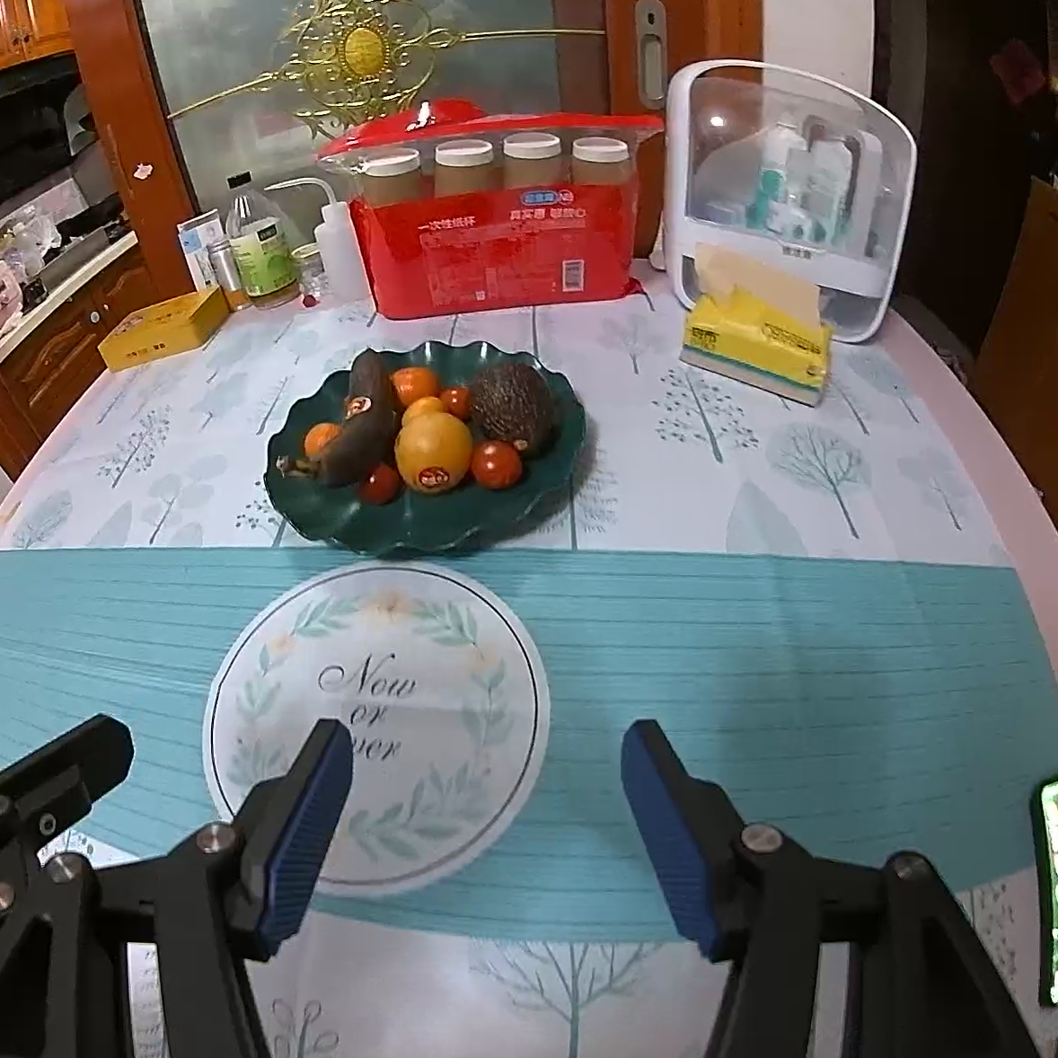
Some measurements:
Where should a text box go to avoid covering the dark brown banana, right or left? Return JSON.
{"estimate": "right"}

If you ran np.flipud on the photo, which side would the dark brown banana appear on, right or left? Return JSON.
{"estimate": "left"}

